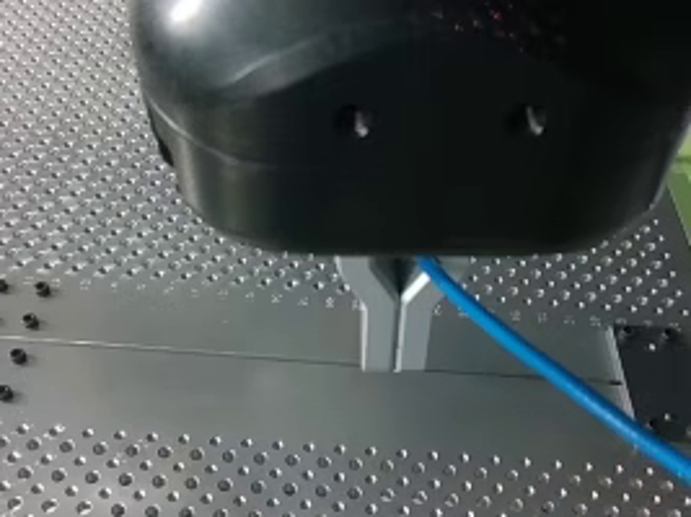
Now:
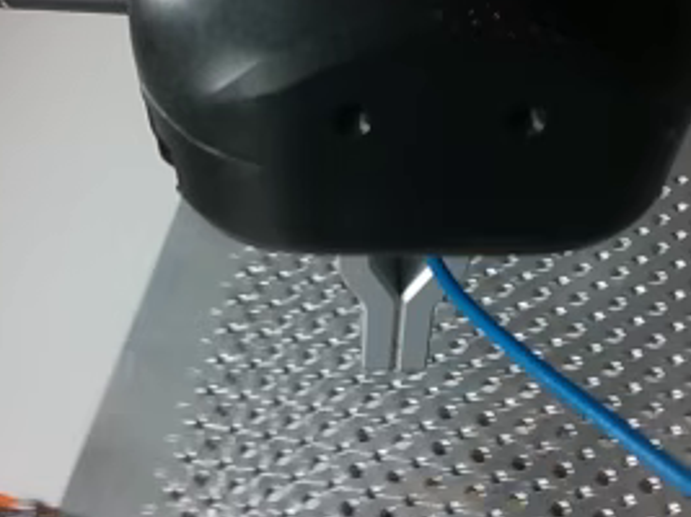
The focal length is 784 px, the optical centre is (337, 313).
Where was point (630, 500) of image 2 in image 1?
out of view
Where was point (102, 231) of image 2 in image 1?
out of view
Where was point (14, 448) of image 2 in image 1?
out of view
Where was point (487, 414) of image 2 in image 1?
out of view
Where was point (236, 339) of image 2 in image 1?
out of view
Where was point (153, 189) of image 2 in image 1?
out of view
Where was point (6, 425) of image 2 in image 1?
out of view
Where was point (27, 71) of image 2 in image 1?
out of view
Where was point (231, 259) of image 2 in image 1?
out of view
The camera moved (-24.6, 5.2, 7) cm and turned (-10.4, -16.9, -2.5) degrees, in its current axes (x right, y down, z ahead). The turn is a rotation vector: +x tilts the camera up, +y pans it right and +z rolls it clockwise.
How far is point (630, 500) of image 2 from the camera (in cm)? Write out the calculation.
In image 1: out of view, so can't triangulate
Depth ~ 37.9 cm
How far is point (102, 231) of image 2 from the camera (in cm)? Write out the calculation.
In image 1: out of view, so can't triangulate
Depth ~ 52.2 cm
